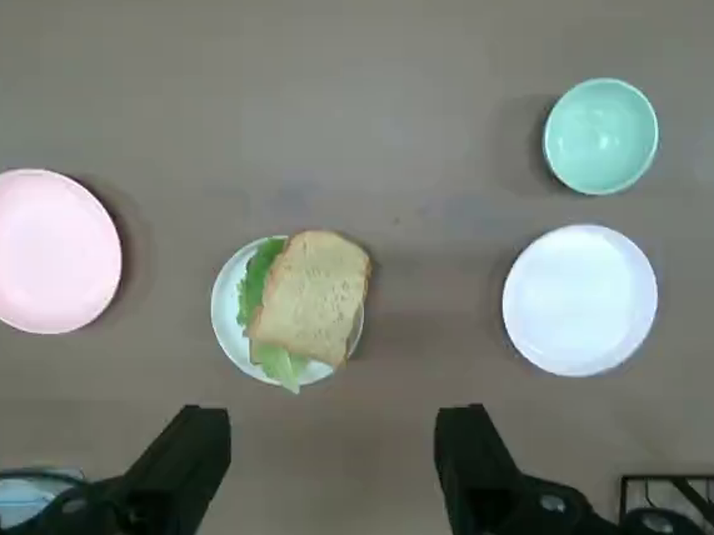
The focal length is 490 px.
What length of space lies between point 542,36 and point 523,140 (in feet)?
0.38

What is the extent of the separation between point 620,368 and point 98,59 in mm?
737

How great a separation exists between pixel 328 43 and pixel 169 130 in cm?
21.4

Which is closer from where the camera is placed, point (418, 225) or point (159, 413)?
point (418, 225)

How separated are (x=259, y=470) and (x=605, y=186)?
55.4 centimetres

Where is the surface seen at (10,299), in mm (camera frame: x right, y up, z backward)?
(-430, -39, -605)

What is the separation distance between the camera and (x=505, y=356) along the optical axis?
0.60m

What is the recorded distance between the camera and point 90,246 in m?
0.60

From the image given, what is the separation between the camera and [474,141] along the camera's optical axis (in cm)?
56.1

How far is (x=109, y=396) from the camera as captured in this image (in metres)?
0.64

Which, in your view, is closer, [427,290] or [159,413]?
[427,290]

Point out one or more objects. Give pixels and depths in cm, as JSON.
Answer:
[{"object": "plain white plate", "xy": [578, 299], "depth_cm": 58.2}, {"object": "sandwich", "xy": [309, 299], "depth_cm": 52.8}, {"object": "small white saucer", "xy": [228, 325], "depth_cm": 60.0}]

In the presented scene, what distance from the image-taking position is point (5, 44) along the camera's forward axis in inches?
22.43

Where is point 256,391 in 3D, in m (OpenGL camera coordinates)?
(-0.128, -0.160, -0.625)

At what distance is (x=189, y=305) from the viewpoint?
610mm

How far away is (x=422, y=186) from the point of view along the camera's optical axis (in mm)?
573

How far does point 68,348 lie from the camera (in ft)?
2.06

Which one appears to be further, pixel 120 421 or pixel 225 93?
pixel 120 421
